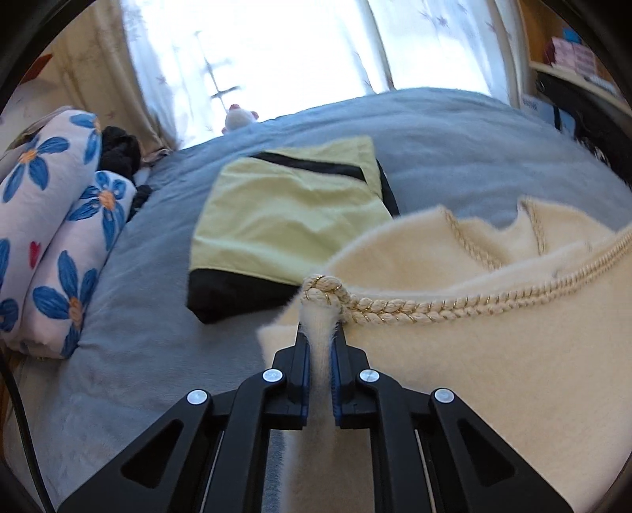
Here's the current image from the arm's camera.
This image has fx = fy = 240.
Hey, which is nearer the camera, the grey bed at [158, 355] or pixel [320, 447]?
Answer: Pixel [320, 447] is nearer.
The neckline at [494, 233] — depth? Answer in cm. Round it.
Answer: Somewhere near 23cm.
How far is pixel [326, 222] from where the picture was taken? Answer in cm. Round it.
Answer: Somewhere near 28cm.
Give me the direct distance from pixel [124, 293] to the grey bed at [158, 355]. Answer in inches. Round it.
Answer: I get 8in.
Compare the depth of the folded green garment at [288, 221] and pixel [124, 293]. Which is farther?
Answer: pixel [124, 293]
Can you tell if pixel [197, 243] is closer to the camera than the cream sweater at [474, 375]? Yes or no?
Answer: No.
